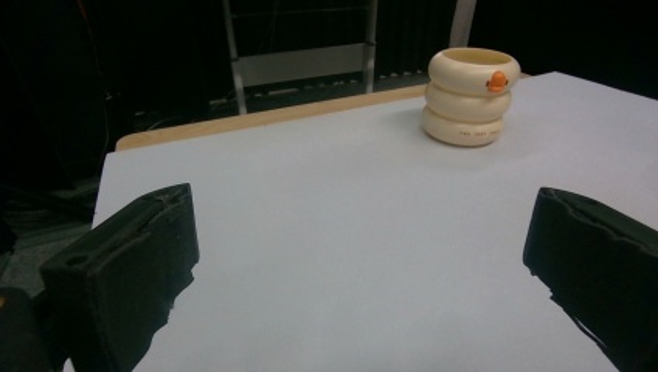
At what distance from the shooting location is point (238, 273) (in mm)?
257

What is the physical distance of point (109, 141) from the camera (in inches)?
53.57

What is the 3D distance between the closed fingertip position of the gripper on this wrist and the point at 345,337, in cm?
13.5

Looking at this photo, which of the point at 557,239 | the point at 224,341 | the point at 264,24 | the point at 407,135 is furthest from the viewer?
the point at 264,24

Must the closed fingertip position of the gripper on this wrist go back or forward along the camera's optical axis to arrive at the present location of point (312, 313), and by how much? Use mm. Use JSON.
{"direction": "forward", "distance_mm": 115}

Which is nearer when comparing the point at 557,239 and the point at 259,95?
the point at 557,239

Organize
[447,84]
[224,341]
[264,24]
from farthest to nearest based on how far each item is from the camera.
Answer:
[264,24] > [447,84] > [224,341]

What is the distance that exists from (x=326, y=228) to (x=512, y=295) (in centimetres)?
15.2

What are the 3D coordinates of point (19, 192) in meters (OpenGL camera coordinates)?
(-1.054, -0.021, -1.138)

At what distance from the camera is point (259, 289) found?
246 millimetres

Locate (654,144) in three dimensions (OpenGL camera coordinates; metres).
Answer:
(0.409, 0.053, -0.421)

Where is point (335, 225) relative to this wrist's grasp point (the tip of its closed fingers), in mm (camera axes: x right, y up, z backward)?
(-3, -27, -189)

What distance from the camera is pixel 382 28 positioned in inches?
90.93

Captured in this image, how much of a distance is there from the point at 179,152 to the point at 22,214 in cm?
138.6

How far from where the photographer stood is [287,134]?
452 millimetres

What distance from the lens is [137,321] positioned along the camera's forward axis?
6.6 cm

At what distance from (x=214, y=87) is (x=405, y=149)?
161.7 cm

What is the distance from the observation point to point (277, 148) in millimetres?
420

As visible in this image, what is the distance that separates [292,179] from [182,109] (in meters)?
1.558

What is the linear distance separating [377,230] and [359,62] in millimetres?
1783

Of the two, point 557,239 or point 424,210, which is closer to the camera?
point 557,239

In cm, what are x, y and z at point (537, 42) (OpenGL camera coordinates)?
(76.7, 53.1, -122.9)

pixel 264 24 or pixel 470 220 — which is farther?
pixel 264 24

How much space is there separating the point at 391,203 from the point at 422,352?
148 millimetres

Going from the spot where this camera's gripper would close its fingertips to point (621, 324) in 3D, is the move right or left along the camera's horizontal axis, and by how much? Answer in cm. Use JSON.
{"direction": "right", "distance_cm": 4.8}

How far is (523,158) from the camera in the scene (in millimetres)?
396

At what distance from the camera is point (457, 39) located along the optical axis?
2492 mm
